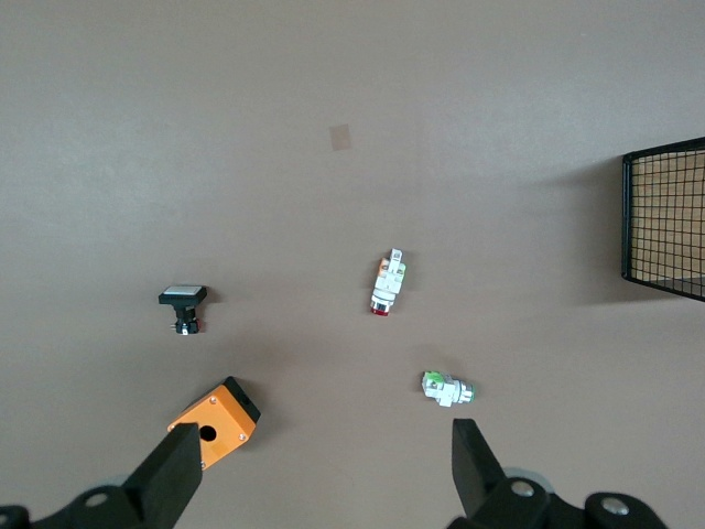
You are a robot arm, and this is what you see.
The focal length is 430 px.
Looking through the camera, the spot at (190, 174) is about 53.4 centimetres away.
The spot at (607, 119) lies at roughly 51.2 centimetres from the camera.
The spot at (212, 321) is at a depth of 56.4 centimetres.
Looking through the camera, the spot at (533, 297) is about 54.8 centimetres away.
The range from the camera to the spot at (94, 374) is 57.9 centimetres.
